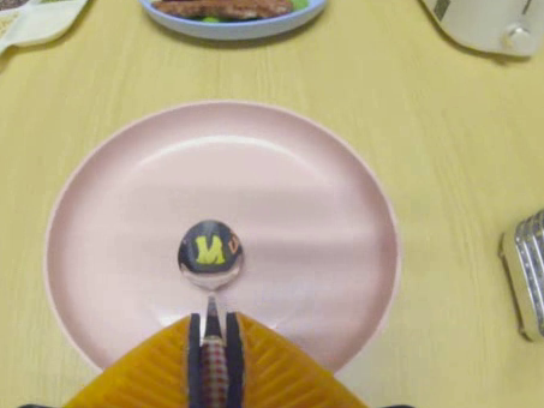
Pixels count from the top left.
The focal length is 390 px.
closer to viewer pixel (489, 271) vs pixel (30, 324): pixel (30, 324)
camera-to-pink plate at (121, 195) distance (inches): 9.2
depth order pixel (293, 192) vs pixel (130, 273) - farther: pixel (293, 192)
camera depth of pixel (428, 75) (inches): 12.5
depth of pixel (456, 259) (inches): 9.3
